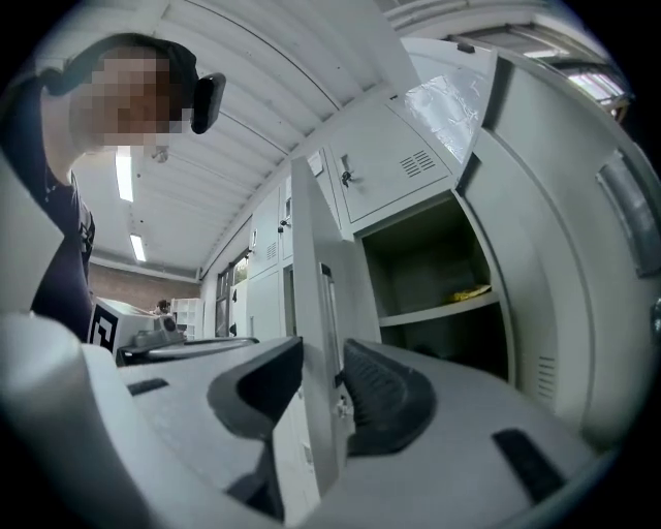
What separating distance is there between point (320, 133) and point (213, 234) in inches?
100.34

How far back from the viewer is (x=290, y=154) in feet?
4.928

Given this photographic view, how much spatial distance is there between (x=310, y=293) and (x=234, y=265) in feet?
11.666

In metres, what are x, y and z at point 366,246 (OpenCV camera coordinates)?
(0.114, -0.044, 0.401)

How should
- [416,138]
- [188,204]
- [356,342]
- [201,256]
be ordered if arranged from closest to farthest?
[356,342] < [416,138] < [188,204] < [201,256]

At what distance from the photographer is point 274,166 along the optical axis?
1650 millimetres

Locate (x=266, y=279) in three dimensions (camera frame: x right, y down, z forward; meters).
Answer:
(-0.227, 0.067, 0.611)

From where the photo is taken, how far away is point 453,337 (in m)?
0.443

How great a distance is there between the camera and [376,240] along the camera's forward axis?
0.406m

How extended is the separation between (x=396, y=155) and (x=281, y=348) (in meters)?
0.463

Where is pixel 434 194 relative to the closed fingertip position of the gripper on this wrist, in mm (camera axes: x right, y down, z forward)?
(232, -191, 155)

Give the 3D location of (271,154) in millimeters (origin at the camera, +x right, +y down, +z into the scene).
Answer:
(-577, -1211, 1488)

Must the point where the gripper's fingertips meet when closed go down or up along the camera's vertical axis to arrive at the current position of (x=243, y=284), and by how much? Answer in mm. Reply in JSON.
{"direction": "down", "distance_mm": 332}

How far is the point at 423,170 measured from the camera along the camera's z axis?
0.922ft

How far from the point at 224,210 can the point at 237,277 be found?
4.503ft

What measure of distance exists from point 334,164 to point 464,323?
73.7 centimetres

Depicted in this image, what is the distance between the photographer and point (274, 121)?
1.154 m

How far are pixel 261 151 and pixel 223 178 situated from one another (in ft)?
2.056

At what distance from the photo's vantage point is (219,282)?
11.655ft

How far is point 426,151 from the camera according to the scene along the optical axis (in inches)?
11.06

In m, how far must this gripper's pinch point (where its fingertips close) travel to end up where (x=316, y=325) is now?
0.008

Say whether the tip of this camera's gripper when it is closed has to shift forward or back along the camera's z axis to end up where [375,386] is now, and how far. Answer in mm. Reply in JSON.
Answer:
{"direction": "back", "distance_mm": 39}

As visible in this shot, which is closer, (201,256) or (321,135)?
(321,135)

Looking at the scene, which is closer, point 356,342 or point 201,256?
point 356,342

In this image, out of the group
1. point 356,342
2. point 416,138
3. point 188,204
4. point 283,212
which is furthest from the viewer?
point 188,204

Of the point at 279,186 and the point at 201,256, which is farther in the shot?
the point at 201,256

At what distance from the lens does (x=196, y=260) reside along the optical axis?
3.391 meters
